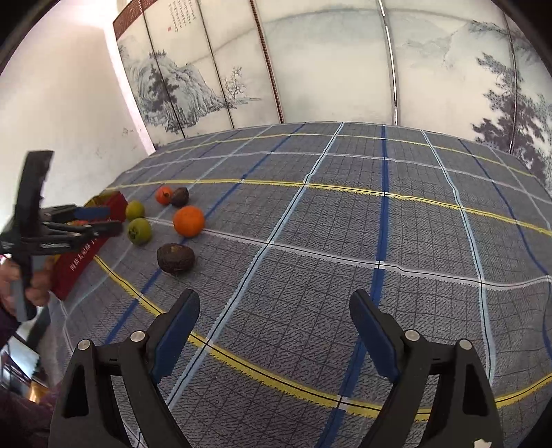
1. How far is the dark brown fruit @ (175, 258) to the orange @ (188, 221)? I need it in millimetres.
58 mm
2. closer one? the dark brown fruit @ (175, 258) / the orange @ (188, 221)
the dark brown fruit
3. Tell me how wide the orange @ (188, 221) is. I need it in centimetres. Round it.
4 cm
